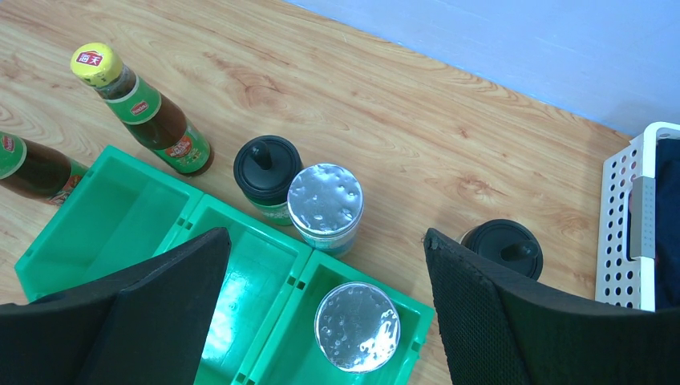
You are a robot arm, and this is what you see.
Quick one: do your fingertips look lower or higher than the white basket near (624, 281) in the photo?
Higher

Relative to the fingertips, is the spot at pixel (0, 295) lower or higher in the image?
Lower

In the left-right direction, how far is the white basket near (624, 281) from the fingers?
11.2 inches right

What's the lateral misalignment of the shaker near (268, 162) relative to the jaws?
2.1 inches left

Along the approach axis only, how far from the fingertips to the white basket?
Roughly 2.6 inches

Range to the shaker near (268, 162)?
Roughly 11.7 inches

